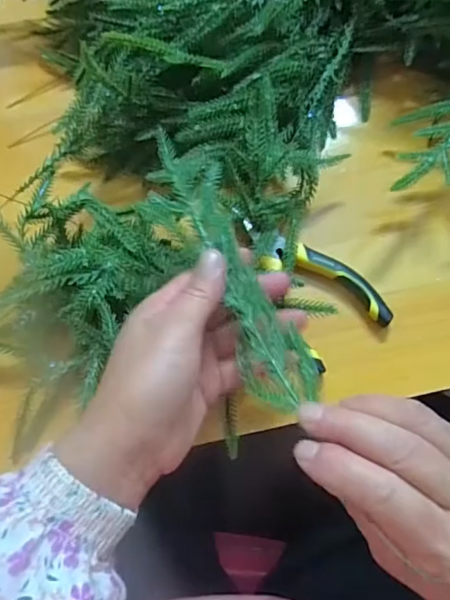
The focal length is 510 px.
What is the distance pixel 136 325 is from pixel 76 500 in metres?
0.09

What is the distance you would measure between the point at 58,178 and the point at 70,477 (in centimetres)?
26.8

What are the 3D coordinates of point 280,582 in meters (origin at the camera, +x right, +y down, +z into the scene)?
(0.048, 0.243, 0.433)

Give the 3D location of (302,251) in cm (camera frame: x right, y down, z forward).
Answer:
(5.8, -3.6, 37.8)

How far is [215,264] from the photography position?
27.2 centimetres

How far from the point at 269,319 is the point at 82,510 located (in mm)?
138

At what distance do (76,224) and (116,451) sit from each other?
204mm

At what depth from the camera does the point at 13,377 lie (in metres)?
0.37

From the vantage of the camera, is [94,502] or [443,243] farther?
[443,243]

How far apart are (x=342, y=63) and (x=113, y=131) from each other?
19.3 cm

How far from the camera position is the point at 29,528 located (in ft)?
0.73

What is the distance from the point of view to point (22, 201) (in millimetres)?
345

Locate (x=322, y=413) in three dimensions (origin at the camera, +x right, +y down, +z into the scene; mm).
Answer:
(46, 54, 240)

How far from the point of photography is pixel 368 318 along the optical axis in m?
0.38

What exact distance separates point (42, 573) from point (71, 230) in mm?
234

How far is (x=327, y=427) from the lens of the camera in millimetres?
235

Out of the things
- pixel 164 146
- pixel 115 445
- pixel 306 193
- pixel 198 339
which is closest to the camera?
pixel 115 445

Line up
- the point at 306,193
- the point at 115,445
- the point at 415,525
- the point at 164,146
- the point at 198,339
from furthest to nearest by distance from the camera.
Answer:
the point at 306,193, the point at 164,146, the point at 198,339, the point at 115,445, the point at 415,525

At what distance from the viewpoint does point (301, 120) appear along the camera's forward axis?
0.41 meters

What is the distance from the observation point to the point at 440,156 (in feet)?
1.20

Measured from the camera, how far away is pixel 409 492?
0.21 metres

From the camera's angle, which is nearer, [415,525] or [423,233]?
[415,525]

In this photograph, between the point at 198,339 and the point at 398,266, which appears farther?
the point at 398,266
